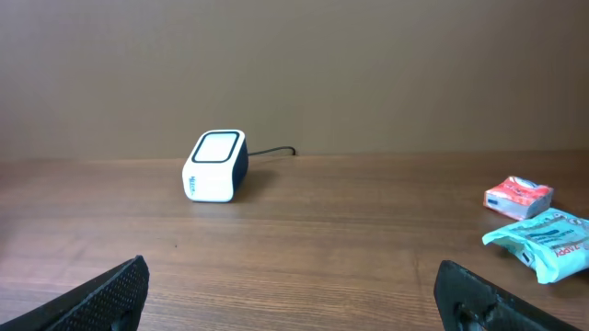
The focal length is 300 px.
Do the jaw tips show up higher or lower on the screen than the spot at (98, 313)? higher
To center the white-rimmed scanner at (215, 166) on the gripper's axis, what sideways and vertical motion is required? 12.5 cm to the left, 13.2 cm down
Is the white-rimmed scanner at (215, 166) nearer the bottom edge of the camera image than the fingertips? no
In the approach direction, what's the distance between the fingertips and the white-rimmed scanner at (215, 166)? ~36.3 cm
